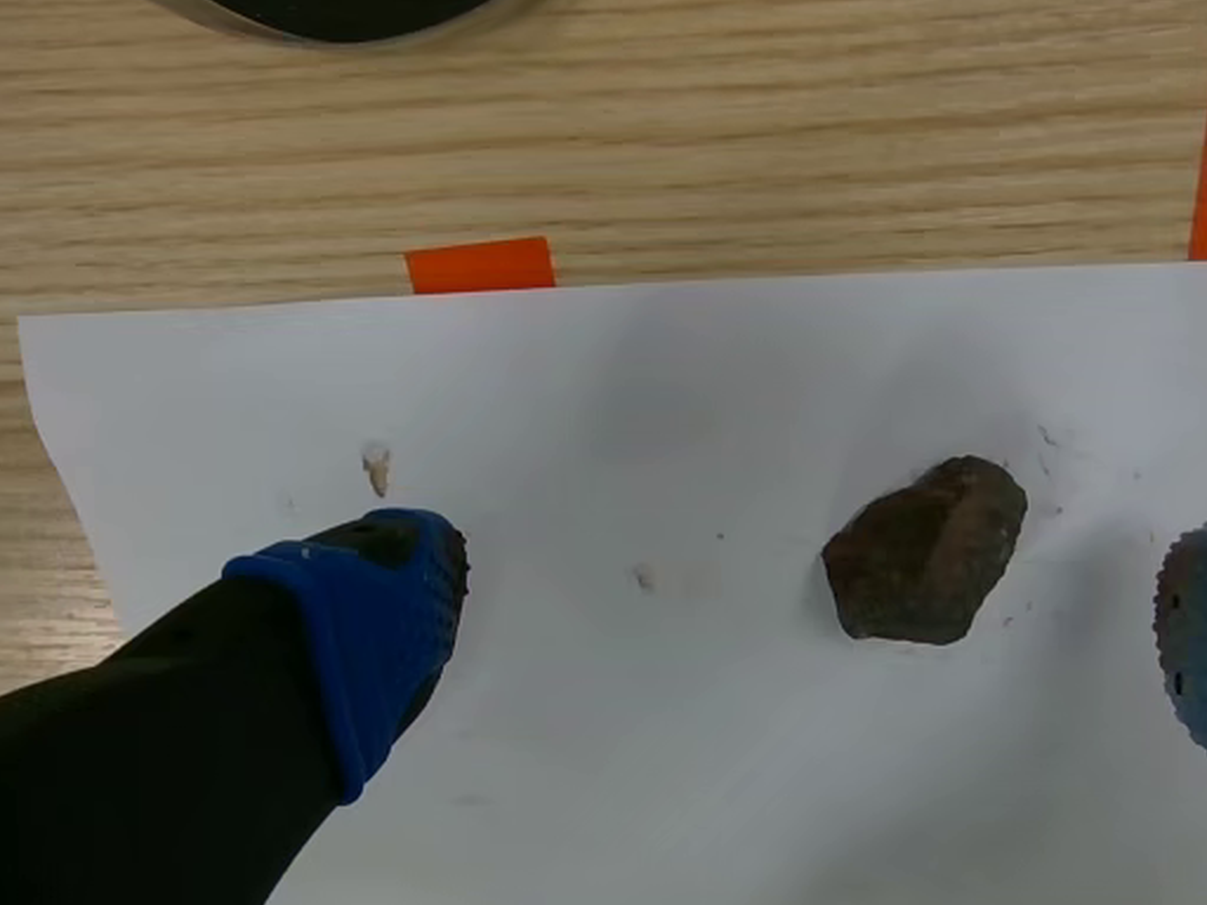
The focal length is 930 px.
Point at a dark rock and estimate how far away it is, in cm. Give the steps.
Location: (915, 564)
Endpoints: (838, 613), (1024, 510)
Apparent size = sqrt((1024 - 838)^2 + (613 - 510)^2) = 213 px
Physical size: about 3.1 cm
Depth = focal length * physical size / apparent size = 930 * 3.1 / 213 = 13.5 cm
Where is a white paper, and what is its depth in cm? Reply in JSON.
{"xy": [689, 840], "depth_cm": 17.0}
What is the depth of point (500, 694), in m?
0.16
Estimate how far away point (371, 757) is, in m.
0.10
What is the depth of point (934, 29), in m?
0.11
